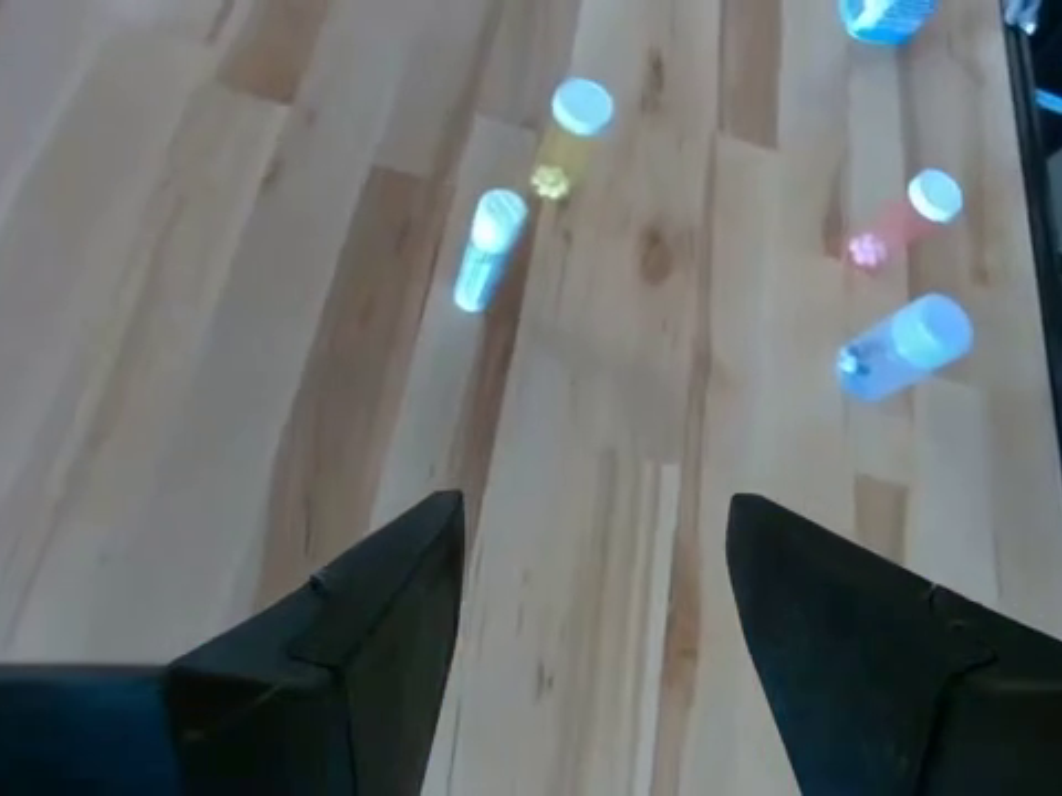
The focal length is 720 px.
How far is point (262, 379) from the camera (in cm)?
30.1
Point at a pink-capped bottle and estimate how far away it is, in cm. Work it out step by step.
Pixel: (925, 208)
Opposite edges: (861, 266), (953, 180)
Size in the image = sqrt((953 - 861)**2 + (266 - 180)**2) = 126 px
Actual size ~ 6.4 cm
Depth = focal length * actual size / size in the image = 720 * 6.4 / 126 = 36.6 cm
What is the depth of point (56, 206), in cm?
30.3
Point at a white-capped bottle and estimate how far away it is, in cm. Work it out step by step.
Pixel: (917, 341)
Opposite edges: (841, 383), (966, 313)
Size in the image = sqrt((966 - 841)**2 + (383 - 313)**2) = 143 px
Actual size ~ 6.8 cm
Depth = focal length * actual size / size in the image = 720 * 6.8 / 143 = 34.2 cm
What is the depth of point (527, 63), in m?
0.398
